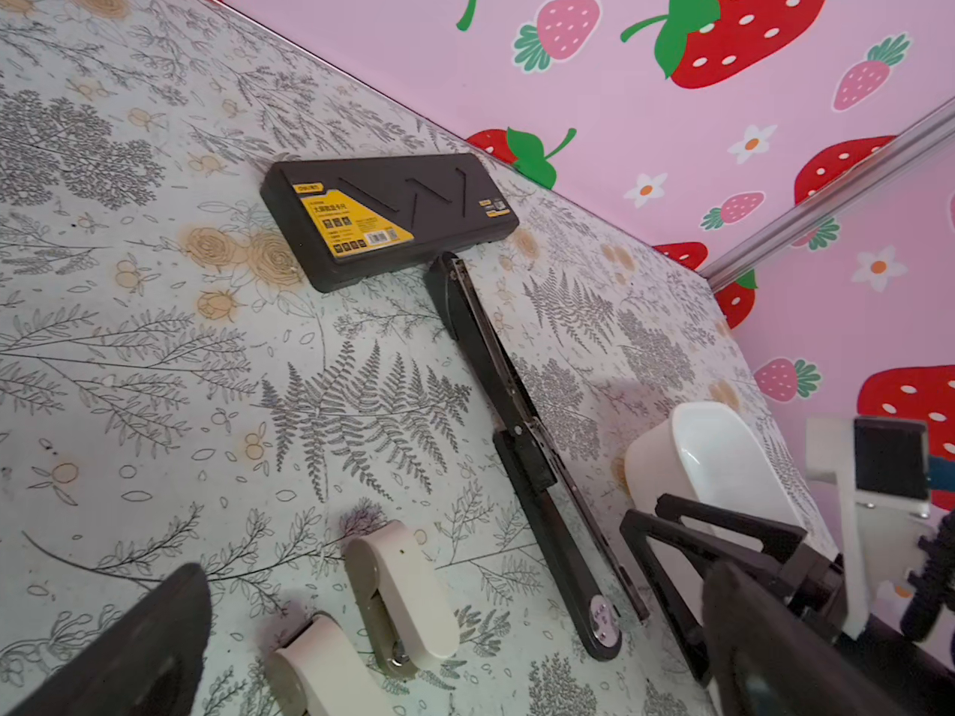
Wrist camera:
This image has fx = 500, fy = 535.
For a loop over y counting down from height-1 in top-left-origin pixel coordinates, which is reached first, the stapler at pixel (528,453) or the beige staple remover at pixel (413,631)?
Options: the stapler | the beige staple remover
the beige staple remover
With scissors working down from the picture's top, which of the stapler or the beige staple remover do they reach first?
Options: the beige staple remover | the stapler
the stapler
If a robot cleared objects in order of distance from the camera, farthest first, would the beige staple remover be cleared before the stapler?
Options: yes | no
no
If this photo were converted to a disparity image with closer points shown lighter, which would be lighter, the beige staple remover or the stapler?
Options: the beige staple remover | the stapler
the beige staple remover
